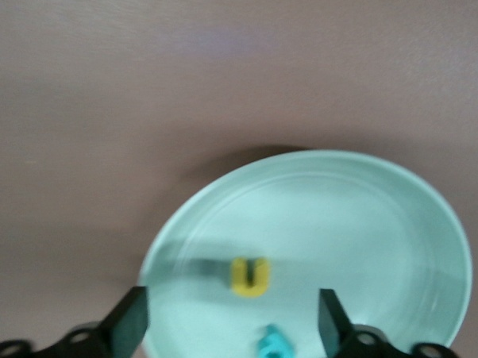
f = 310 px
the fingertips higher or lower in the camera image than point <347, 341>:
higher
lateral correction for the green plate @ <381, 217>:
right
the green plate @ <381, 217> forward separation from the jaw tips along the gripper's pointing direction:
25 millimeters
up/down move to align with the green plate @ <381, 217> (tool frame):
up: 38 millimeters
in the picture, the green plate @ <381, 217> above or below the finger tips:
above
